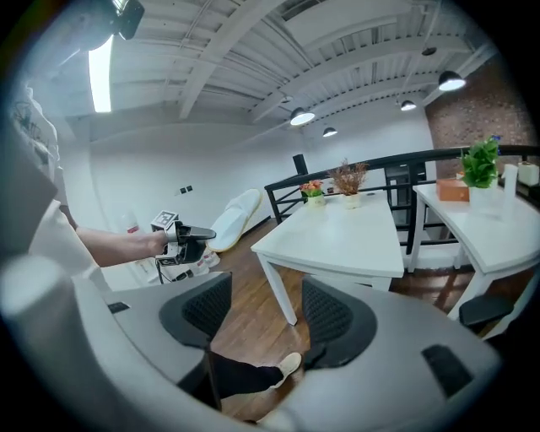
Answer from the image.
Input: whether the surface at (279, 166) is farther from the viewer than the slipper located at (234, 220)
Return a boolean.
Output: true
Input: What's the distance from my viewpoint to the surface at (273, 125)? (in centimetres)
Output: Measured from the camera, the surface at (273, 125) is 399.8 cm away.
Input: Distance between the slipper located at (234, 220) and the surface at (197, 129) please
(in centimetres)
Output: A string stretched from the slipper located at (234, 220) to the surface at (197, 129) would measure 294.6 cm.
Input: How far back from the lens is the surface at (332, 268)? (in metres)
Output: From where the picture was taken, the surface at (332, 268) is about 0.371 m away.
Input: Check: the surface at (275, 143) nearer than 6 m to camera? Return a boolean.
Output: true
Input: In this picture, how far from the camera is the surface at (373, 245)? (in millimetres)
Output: Seen from the camera, the surface at (373, 245) lies at a depth of 359 mm.
